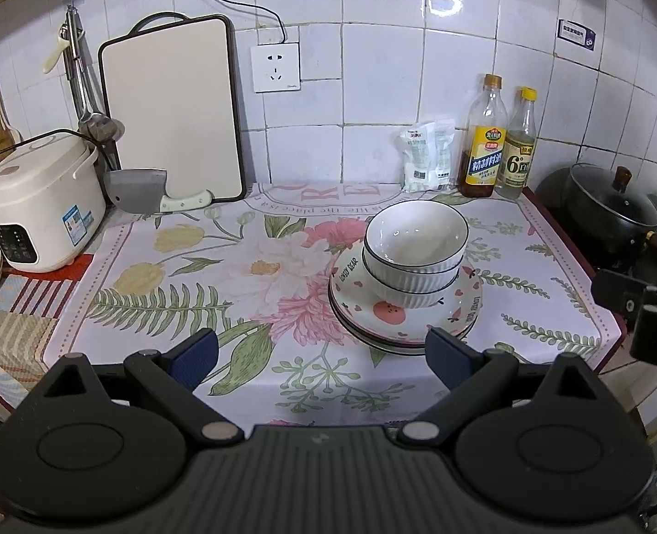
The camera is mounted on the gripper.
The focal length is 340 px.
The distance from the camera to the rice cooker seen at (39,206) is 0.415 m.
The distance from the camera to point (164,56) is 0.482 m.
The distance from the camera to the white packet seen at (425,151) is 0.627 m.
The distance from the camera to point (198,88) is 0.526 m.
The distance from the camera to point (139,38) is 0.453 m.
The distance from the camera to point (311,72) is 0.553 m.
